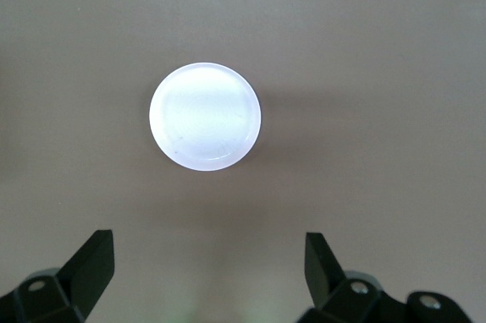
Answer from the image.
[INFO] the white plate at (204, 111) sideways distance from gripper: left 3.6 cm
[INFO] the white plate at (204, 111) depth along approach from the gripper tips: 39.7 cm
